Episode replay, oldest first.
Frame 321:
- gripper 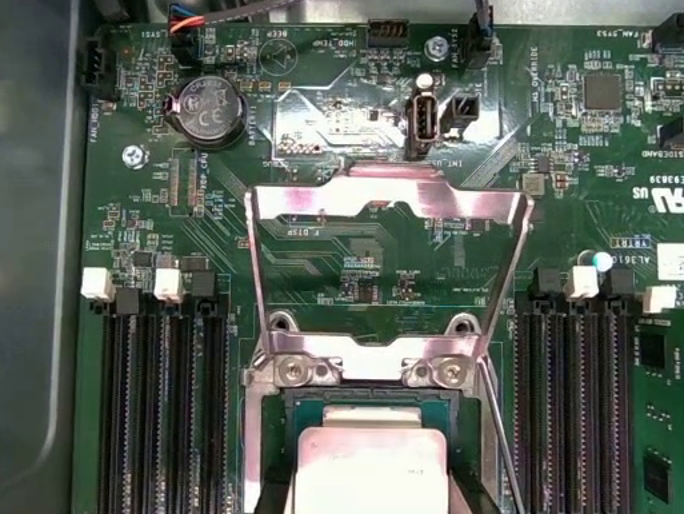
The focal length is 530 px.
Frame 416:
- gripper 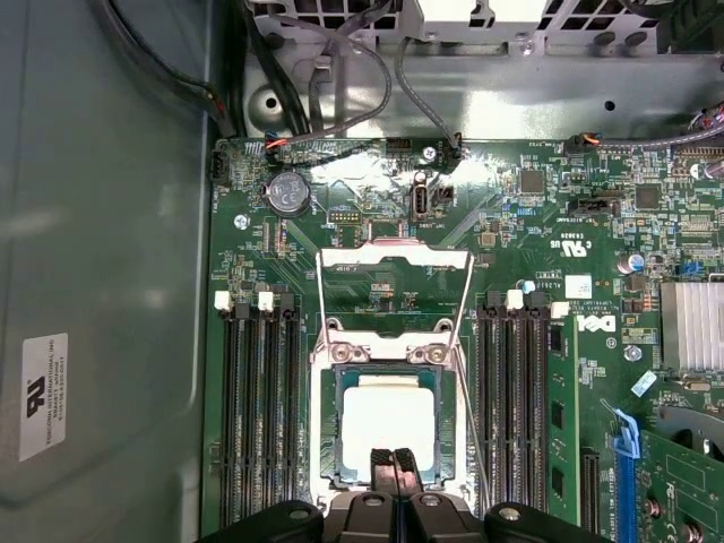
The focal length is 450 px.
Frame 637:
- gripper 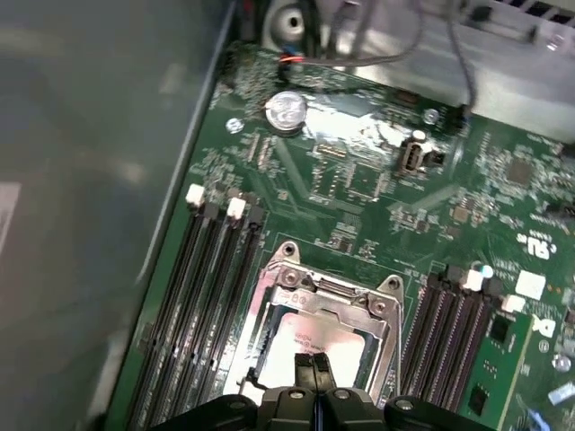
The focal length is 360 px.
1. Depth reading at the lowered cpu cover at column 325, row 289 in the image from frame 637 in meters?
approximately 0.175 meters
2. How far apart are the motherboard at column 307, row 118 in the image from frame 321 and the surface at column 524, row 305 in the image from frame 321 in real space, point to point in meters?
approximately 0.088 meters
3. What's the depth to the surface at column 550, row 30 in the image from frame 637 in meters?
approximately 0.193 meters
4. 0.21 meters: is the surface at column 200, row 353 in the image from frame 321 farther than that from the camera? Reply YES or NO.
NO
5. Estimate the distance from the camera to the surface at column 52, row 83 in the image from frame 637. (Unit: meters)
approximately 0.083 meters
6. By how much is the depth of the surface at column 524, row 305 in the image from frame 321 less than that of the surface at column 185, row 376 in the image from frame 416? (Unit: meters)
0.048 meters
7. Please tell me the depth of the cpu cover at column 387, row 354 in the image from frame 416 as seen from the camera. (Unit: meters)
approximately 0.215 meters
